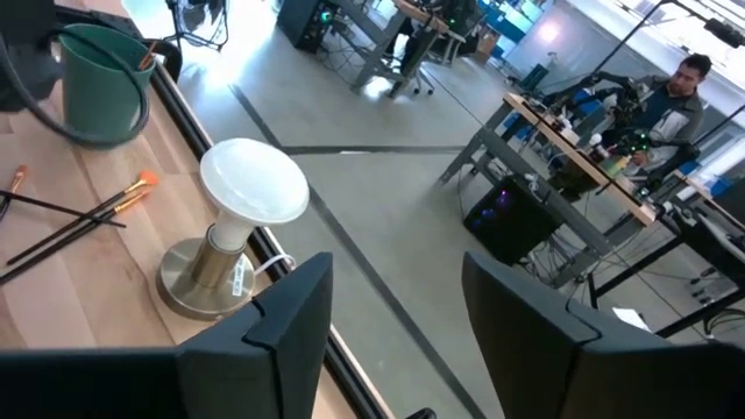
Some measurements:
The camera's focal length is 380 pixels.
- Looking at this frame, should the TCP go left to align with the dark stick near x=27, y=199? (Y/N)
- Y
- Looking at this frame, should the TCP go left to align with the green cup? (Y/N)
- Y
- Looking at this frame, should the TCP go left to align with the thin brush shaft near x=118, y=197? (Y/N)
- Y
- how far up or down should you move the gripper, in its own frame, to line up on the green cup? Give it in mm.
- up 29 millimetres
